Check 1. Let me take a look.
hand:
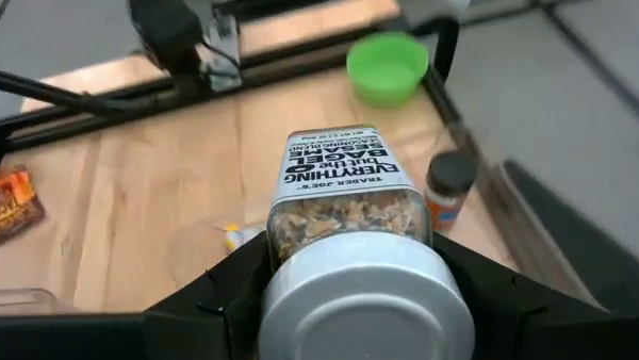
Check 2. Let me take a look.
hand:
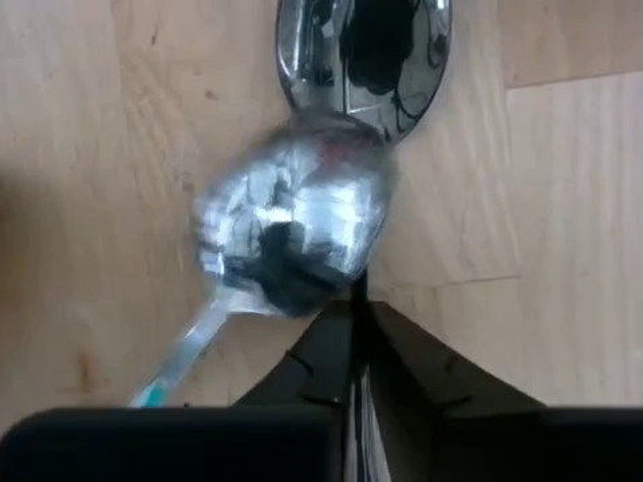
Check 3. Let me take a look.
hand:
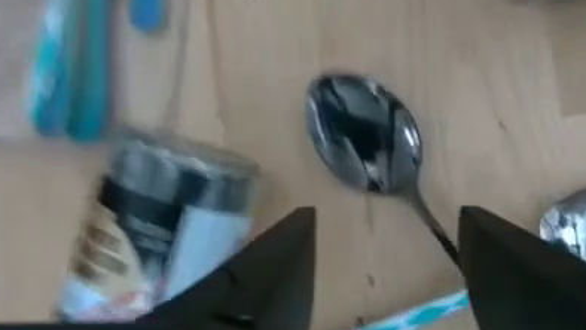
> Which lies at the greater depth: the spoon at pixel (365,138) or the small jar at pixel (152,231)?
The spoon.
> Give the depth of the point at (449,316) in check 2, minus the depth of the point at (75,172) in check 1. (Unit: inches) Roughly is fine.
-17 inches.
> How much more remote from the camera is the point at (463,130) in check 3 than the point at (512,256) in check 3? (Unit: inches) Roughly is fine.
4 inches.
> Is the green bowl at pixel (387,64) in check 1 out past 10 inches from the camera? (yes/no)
Yes.
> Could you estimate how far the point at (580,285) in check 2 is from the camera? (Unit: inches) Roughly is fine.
4 inches.
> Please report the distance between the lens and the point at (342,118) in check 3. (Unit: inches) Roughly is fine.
7 inches.
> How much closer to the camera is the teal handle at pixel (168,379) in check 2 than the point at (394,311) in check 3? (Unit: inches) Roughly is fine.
3 inches.
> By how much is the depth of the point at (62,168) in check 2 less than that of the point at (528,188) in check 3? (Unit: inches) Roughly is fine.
3 inches.
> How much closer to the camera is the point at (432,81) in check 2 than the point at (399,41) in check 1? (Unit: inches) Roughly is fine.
17 inches.
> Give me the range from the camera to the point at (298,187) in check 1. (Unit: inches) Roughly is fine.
4 inches.
